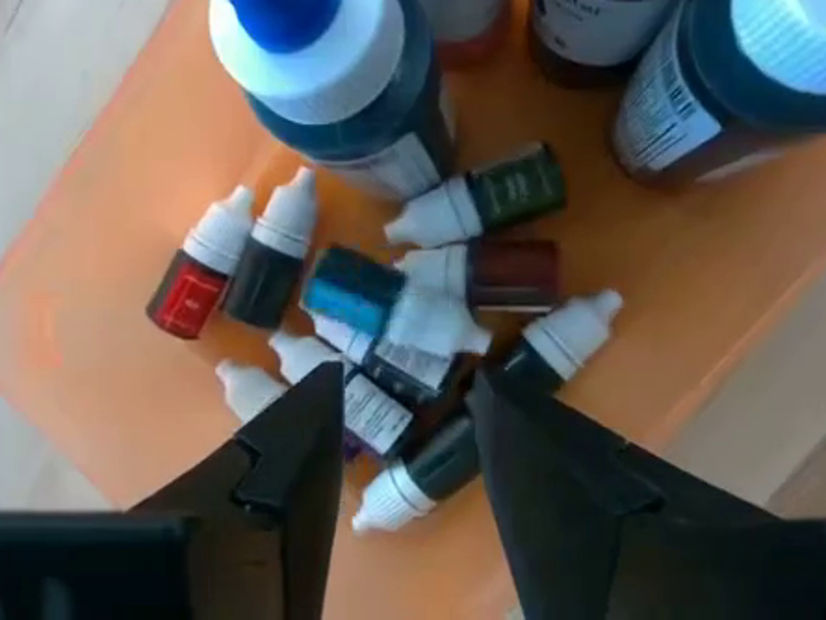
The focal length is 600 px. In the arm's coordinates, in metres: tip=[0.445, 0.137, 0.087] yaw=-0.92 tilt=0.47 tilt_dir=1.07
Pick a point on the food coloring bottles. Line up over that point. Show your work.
Food coloring bottles: at (379, 296)
Spot straight below the gripper: (441, 379)
Error right in the image: about -0.014 m
Error up in the image: about 0.021 m
Image right, in the arm's axes = (cos(yaw), sin(yaw)) = (cos(-0.92), sin(-0.92)) = (0.606, -0.796)
Image up, in the arm's axes = (-sin(yaw), cos(yaw)) = (0.796, 0.606)
Move = error right * image right + error up * image up = -0.014 * (0.606, -0.796) + 0.021 * (0.796, 0.606) = (0.008, 0.024) m
Target = tip + move = (0.445, 0.137) + (0.008, 0.024) = (0.453, 0.161) m
Length of the move = sqrt(0.008^2 + 0.024^2) = 0.025 m
Lined up already (within 0.02 m)? 0.025 >= 0.02, so no
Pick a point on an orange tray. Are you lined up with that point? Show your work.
Orange tray: at (47, 325)
Spot straight below the gripper: (441, 379)
Error right in the image: about -0.137 m
Error up in the image: about 0.015 m
Image right, in the arm's axes = (cos(yaw), sin(yaw)) = (cos(-0.92), sin(-0.92)) = (0.606, -0.796)
Image up, in the arm's axes = (-sin(yaw), cos(yaw)) = (0.796, 0.606)
Move = error right * image right + error up * image up = -0.137 * (0.606, -0.796) + 0.015 * (0.796, 0.606) = (-0.071, 0.118) m
Target = tip + move = (0.445, 0.137) + (-0.071, 0.118) = (0.374, 0.255) m
Length of the move = sqrt((-0.071)^2 + 0.118^2) = 0.138 m
Lined up (within 0.02 m)? 0.138 >= 0.02, so no
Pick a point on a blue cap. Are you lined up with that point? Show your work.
Blue cap: at (307, 36)
Spot straight below the gripper: (441, 379)
Error right in the image: about -0.010 m
Error up in the image: about 0.051 m
Image right, in the arm's axes = (cos(yaw), sin(yaw)) = (cos(-0.92), sin(-0.92)) = (0.606, -0.796)
Image up, in the arm's axes = (-sin(yaw), cos(yaw)) = (0.796, 0.606)
Move = error right * image right + error up * image up = -0.010 * (0.606, -0.796) + 0.051 * (0.796, 0.606) = (0.035, 0.039) m
Target = tip + move = (0.445, 0.137) + (0.035, 0.039) = (0.480, 0.176) m
Length of the move = sqrt(0.035^2 + 0.039^2) = 0.052 m
Lined up (within 0.02 m)? 0.052 >= 0.02, so no
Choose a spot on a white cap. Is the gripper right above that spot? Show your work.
White cap: at (407, 481)
Spot straight below the gripper: (441, 379)
Error right in the image: about -0.010 m
Error up in the image: about -0.028 m
Image right, in the arm's axes = (cos(yaw), sin(yaw)) = (cos(-0.92), sin(-0.92)) = (0.606, -0.796)
Image up, in the arm's axes = (-sin(yaw), cos(yaw)) = (0.796, 0.606)
Move = error right * image right + error up * image up = -0.010 * (0.606, -0.796) + (-0.028) * (0.796, 0.606) = (-0.028, -0.009) m
Target = tip + move = (0.445, 0.137) + (-0.028, -0.009) = (0.417, 0.128) m
Length of the move = sqrt((-0.028)^2 + (-0.009)^2) = 0.029 m
Lined up (within 0.02 m)? 0.029 >= 0.02, so no
